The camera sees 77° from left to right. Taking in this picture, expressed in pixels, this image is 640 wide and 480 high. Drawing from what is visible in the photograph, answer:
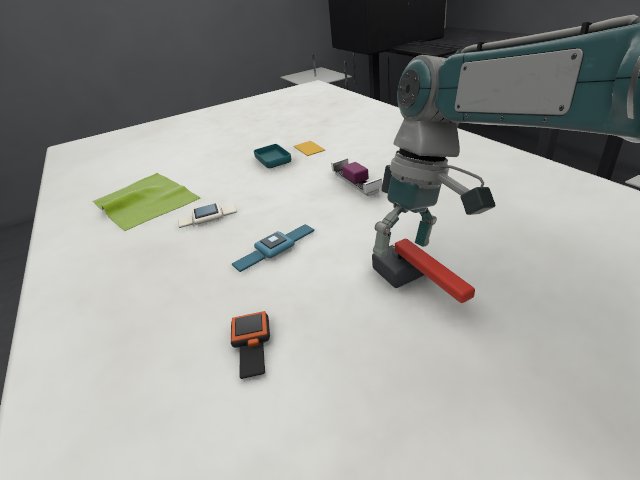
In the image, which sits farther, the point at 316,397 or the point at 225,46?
the point at 225,46

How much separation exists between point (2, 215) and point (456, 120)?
2.953 meters

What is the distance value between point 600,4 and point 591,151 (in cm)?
77.6

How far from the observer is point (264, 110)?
4.384 ft

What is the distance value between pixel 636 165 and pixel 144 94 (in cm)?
290.9

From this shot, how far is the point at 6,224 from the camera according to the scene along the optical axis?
8.208 ft

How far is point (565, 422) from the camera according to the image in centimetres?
38.1

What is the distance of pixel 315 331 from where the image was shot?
0.510 metres

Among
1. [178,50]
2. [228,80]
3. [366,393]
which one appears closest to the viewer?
[366,393]

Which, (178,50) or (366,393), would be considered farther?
(178,50)

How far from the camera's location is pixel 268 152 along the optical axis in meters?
1.016

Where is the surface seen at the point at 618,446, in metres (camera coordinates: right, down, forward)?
(0.268, 0.185, 0.358)

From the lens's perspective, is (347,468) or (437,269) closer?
(347,468)

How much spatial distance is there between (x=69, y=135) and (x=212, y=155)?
75.14 inches

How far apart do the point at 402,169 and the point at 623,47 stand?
0.789 ft

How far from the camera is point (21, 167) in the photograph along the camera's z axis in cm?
239.9

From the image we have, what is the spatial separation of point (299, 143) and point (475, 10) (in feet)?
7.919

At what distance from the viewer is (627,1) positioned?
6.440 feet

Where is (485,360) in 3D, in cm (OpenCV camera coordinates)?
(18.5, 13.5, 44.7)

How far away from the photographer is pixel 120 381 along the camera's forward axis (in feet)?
1.576

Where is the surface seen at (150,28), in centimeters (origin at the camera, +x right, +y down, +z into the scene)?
(-101.0, -126.0, 237.8)

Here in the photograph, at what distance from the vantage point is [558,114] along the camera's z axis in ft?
0.952

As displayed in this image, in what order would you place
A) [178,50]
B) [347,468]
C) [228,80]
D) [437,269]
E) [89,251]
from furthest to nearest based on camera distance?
[228,80], [178,50], [89,251], [437,269], [347,468]
